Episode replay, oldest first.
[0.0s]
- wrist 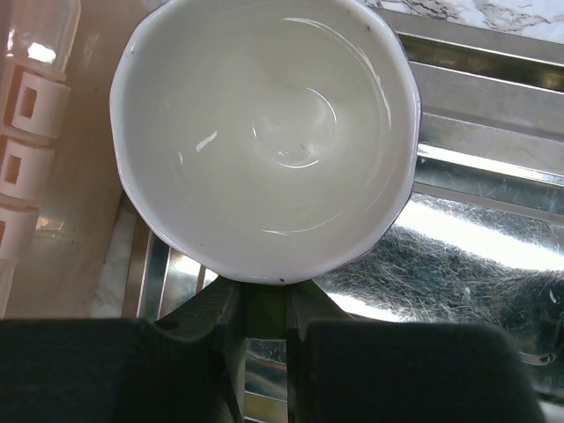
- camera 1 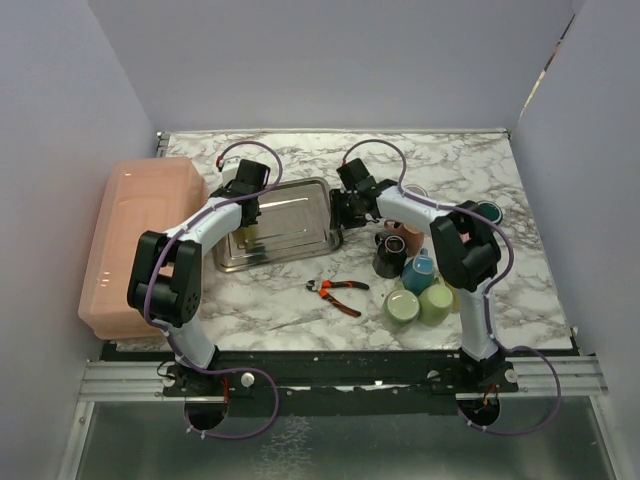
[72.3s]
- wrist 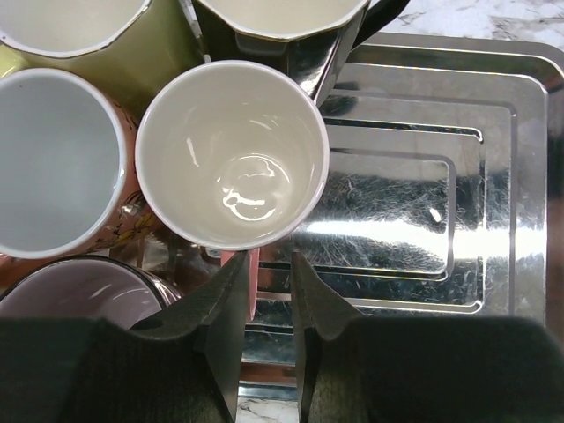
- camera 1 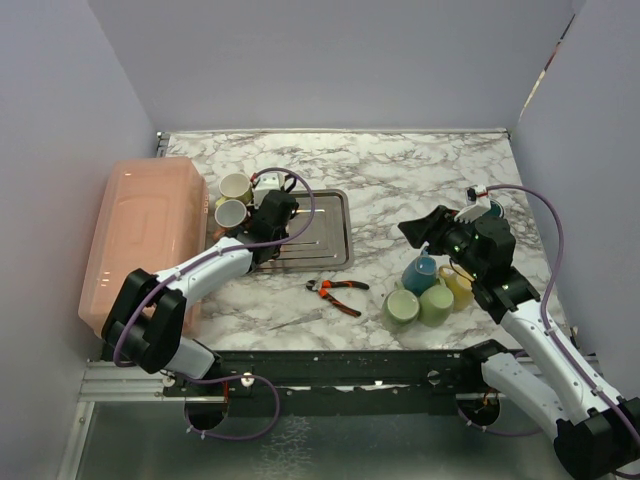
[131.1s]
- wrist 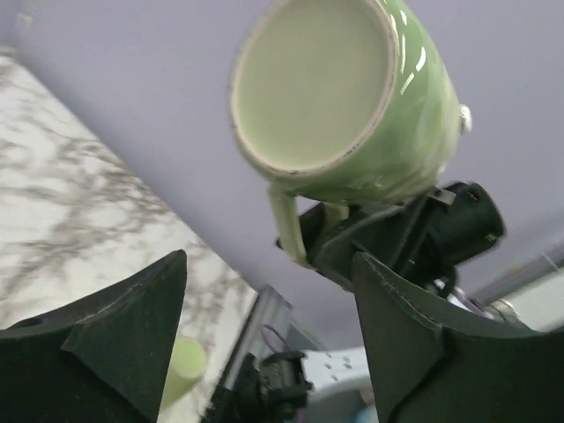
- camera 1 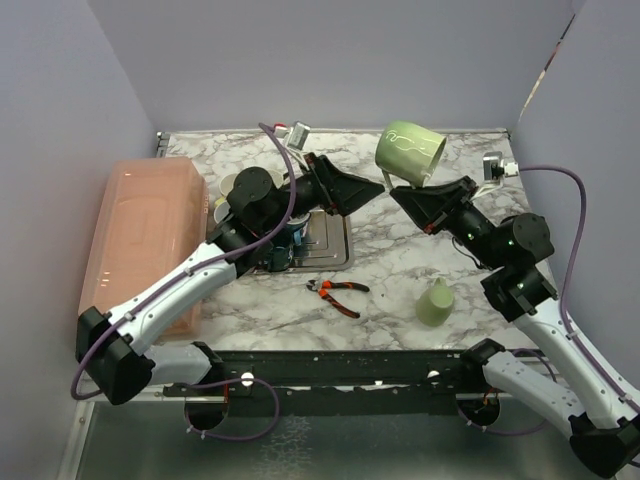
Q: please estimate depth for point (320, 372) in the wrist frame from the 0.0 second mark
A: 0.032 m
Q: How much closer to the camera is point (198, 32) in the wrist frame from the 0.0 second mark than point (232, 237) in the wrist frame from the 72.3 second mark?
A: 0.065 m
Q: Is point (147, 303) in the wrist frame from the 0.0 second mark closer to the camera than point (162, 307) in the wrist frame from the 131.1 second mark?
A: no
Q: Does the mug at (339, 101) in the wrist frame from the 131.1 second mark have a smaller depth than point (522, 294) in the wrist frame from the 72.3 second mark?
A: yes
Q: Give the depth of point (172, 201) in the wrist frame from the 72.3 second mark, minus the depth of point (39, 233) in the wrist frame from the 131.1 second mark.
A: -0.354 m
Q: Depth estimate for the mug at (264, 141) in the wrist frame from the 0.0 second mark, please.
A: 0.112 m
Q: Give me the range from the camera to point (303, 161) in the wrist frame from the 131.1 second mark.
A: 0.123 m
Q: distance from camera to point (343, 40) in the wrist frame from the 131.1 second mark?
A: 0.115 m
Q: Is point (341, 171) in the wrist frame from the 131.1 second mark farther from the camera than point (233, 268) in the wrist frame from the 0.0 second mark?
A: yes
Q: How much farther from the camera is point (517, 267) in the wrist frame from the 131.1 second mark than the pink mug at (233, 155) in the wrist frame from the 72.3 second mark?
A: 0.509 m
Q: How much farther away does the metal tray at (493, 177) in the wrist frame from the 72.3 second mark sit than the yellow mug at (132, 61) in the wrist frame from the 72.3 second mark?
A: 0.093 m
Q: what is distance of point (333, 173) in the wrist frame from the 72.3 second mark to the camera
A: 0.249 m
